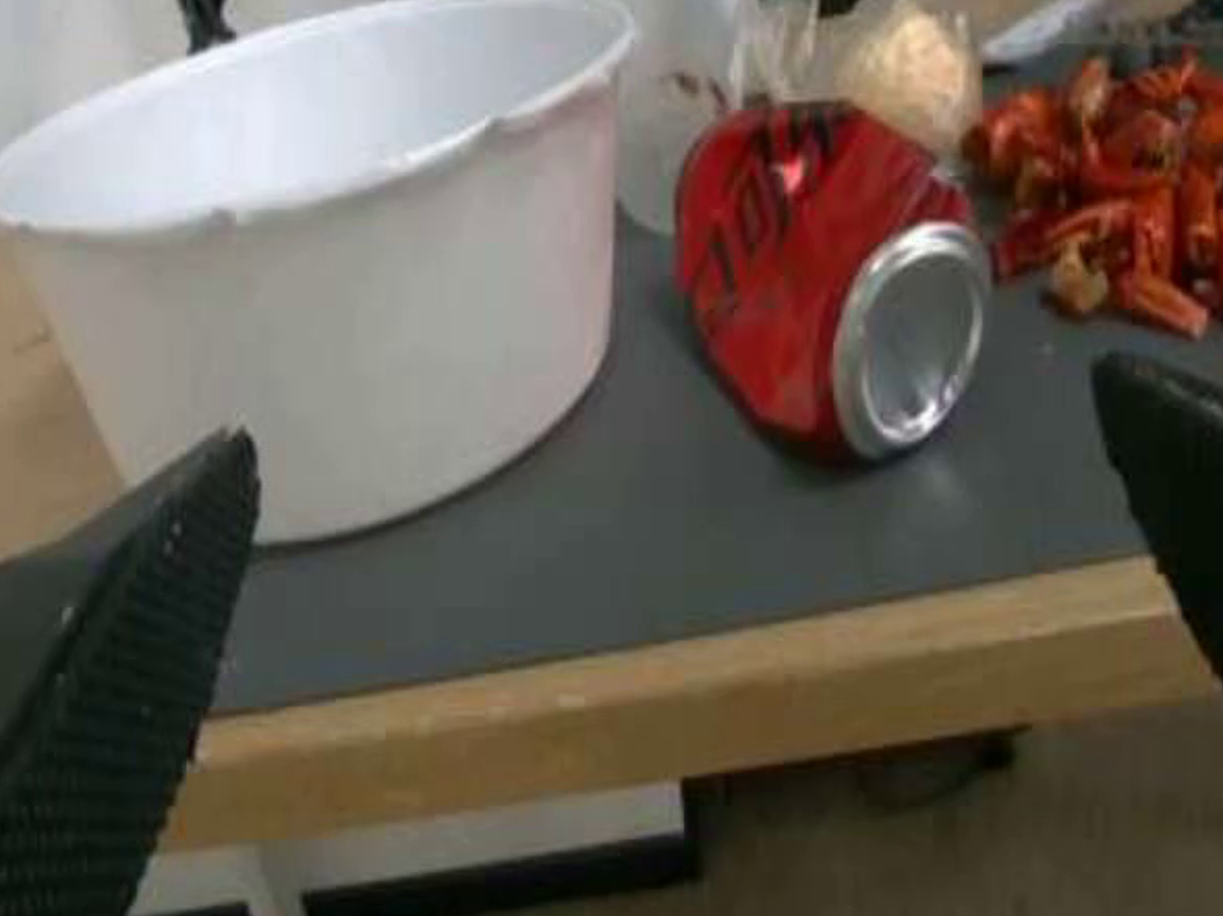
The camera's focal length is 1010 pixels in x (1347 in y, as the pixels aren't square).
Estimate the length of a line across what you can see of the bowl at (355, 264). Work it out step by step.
Real size ~ 18.3 cm
Edges: (71, 365), (613, 174)
Apparent size = sqrt((613 - 71)**2 + (365 - 174)**2) = 575 px
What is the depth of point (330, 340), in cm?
29.7
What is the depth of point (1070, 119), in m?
0.446
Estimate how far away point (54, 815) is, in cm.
7.8
